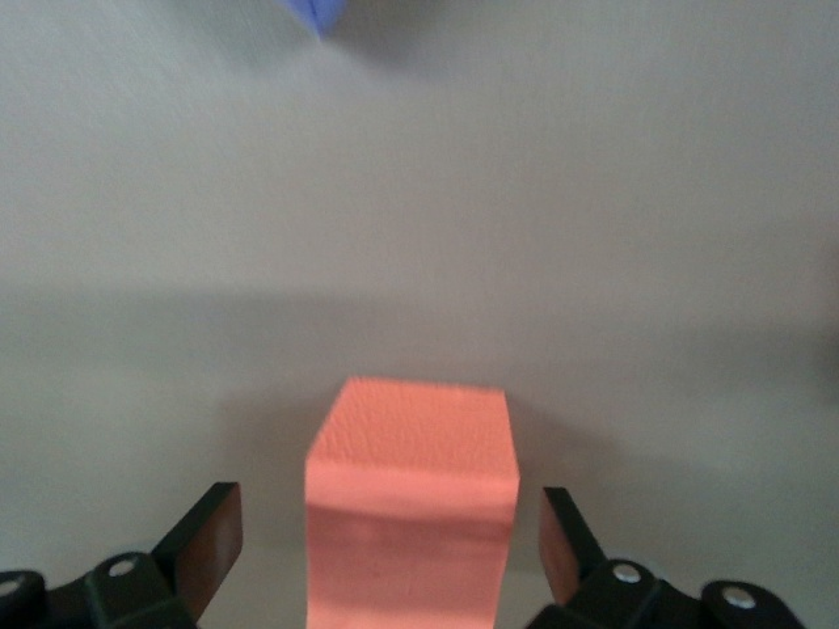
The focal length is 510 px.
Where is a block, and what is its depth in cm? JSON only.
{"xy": [412, 468], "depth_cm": 13.9}
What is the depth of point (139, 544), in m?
0.23
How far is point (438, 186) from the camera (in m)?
0.18
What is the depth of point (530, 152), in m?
0.18
